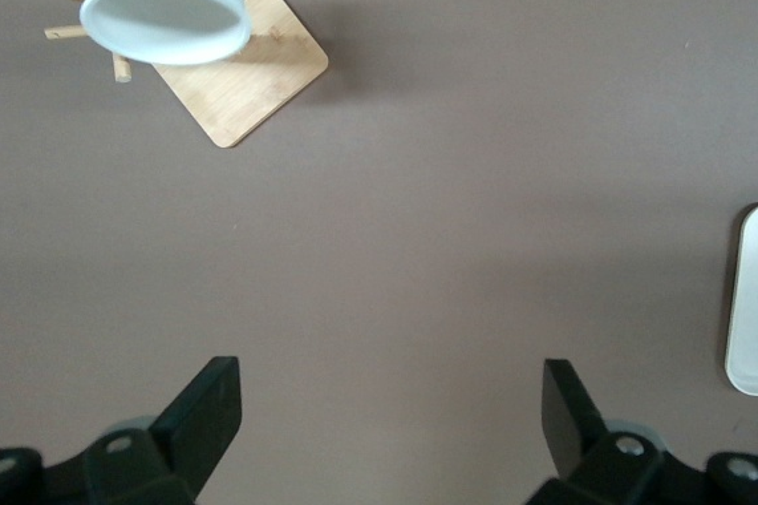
Would a move to the left bring the gripper in line with the cup? Reply YES or NO.
=> YES
Report the cup's offset above or below the gripper's aim line in the tool frame.
=> Up by 16.3 centimeters
After a 38 centimeters push forward along its pointing axis, is the end effector still shy of the cup? Reply YES or NO.
=> NO
